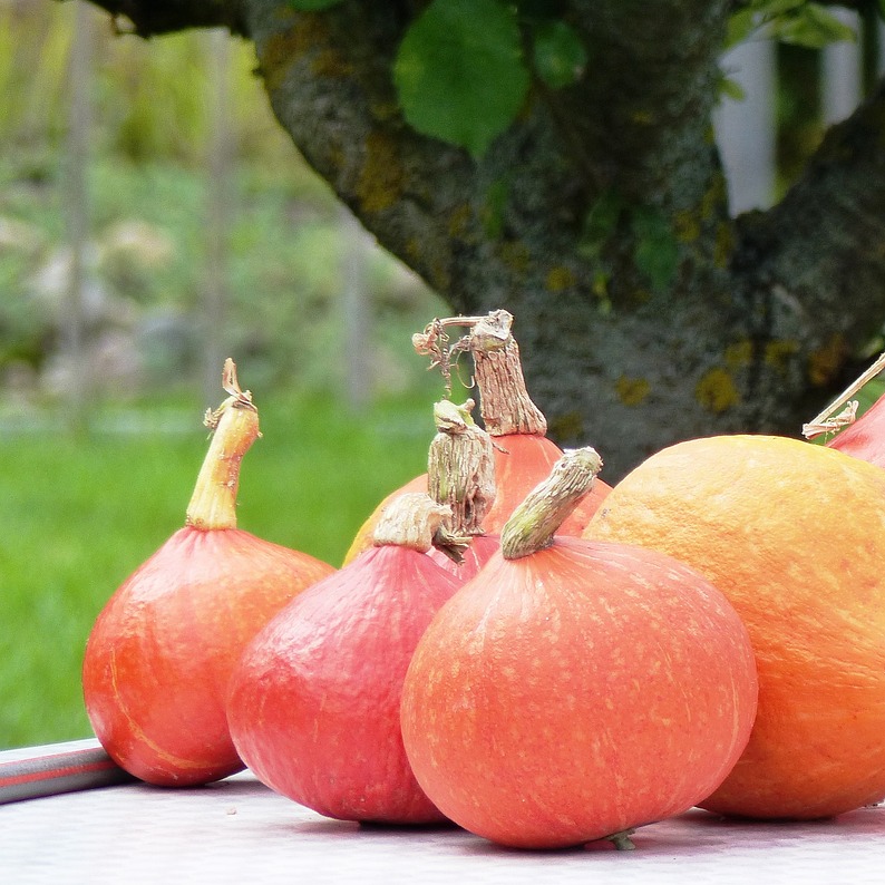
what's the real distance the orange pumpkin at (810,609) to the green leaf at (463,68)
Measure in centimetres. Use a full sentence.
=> Measured in 3D, the distance from the orange pumpkin at (810,609) to the green leaf at (463,68) is 53.0 centimetres.
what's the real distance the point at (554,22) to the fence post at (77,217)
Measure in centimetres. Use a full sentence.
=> Measured in 3D, the distance from the point at (554,22) to the fence post at (77,217) is 317.3 centimetres.
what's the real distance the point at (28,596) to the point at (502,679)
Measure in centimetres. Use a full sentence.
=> Measured in 3D, the distance from the point at (28,596) to the point at (502,679) is 252.5 centimetres.
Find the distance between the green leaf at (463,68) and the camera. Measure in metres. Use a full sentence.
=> The distance from the camera to the green leaf at (463,68) is 1.608 metres.
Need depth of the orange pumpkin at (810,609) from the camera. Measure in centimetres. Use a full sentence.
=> From the lens, the orange pumpkin at (810,609) is about 120.6 centimetres away.
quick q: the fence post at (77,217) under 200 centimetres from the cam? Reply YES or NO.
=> NO
